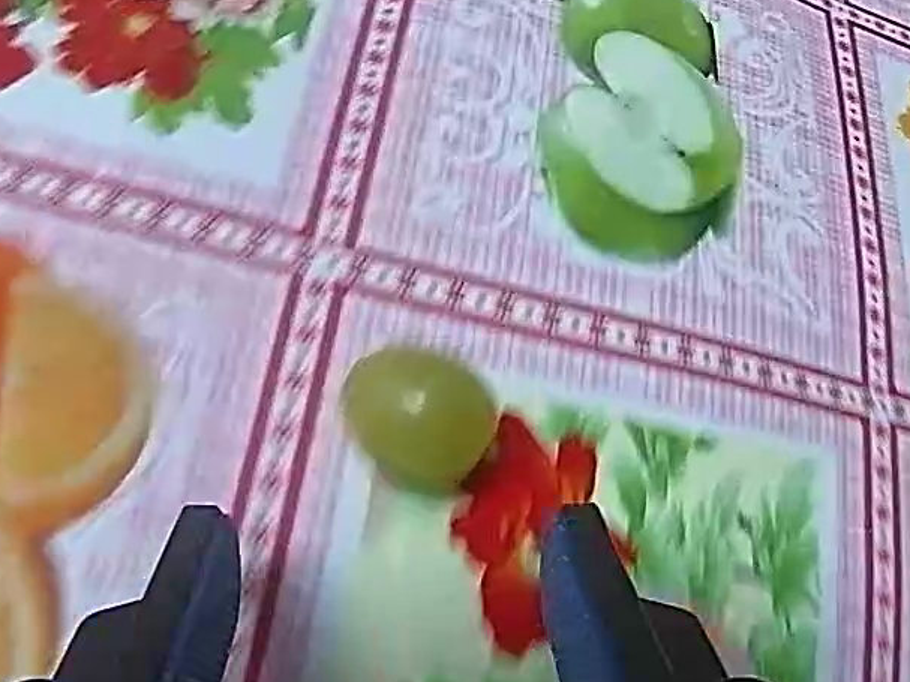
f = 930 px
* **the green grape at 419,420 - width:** 0.026 m
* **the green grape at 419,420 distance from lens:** 0.149 m
